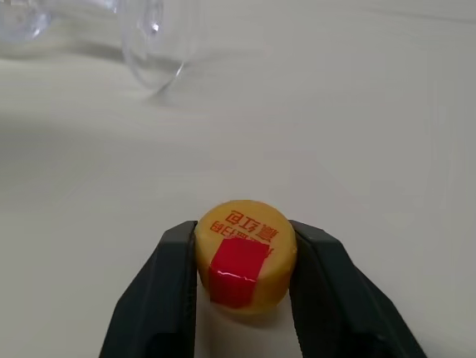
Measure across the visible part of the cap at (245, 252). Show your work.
True size ≈ 3.0 cm
Edge pixels: (245, 200), (245, 313)
Size in the image = 313 − 200 = 113 px
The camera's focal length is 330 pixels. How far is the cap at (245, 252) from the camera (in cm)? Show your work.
Depth = focal length × true size ÷ size in the image = 330 × 3.0 ÷ 113 = 8.8 cm
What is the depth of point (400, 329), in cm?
6.2
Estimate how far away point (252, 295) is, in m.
0.080
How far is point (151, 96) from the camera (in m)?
0.171
